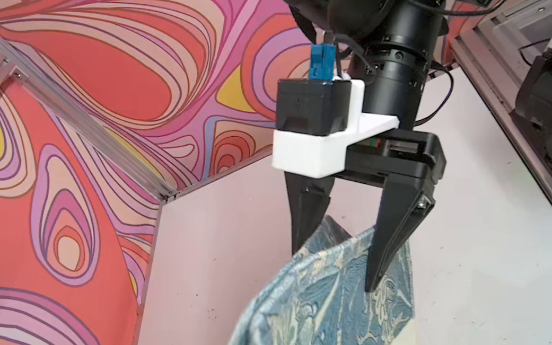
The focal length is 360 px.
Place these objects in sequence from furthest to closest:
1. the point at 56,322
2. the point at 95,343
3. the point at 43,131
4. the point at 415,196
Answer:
the point at 43,131 → the point at 95,343 → the point at 56,322 → the point at 415,196

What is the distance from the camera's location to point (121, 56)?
27.12 inches

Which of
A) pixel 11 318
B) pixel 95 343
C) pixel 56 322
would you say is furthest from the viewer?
pixel 95 343

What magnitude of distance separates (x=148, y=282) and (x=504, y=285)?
0.664 m

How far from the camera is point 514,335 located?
41.9cm

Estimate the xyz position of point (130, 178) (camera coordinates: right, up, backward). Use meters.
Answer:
(-0.379, -0.015, -0.880)

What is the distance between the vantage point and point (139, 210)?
87.0cm

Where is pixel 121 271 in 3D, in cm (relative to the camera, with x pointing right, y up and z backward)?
(-34.9, -20.8, -75.5)

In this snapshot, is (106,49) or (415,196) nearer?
(415,196)

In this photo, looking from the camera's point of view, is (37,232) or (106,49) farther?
(106,49)

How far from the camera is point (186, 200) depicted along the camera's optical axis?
86.0cm

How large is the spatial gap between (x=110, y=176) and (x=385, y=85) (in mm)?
741

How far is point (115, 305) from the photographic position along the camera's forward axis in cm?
71.4

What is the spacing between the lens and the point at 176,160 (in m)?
0.896

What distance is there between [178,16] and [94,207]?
424 mm

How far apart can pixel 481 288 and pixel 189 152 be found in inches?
25.70

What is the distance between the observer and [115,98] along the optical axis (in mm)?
756

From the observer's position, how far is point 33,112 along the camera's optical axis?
69.3 centimetres

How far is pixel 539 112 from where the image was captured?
42.9 centimetres

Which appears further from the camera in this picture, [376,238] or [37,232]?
[37,232]

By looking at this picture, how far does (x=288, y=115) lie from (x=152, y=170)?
2.601 feet

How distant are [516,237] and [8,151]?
2.691 feet

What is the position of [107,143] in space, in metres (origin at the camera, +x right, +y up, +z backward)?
(-0.411, 0.065, -0.824)
